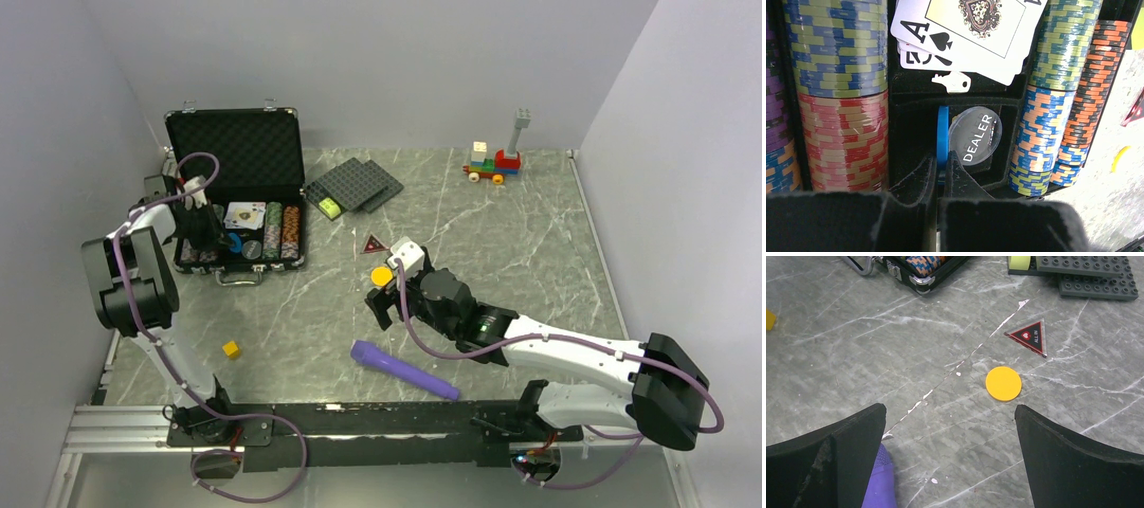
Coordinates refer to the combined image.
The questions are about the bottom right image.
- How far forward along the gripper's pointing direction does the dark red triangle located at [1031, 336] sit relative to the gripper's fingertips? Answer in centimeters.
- Approximately 19.3 cm.
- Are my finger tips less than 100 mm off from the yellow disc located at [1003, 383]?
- No.
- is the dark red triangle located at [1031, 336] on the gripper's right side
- Yes.
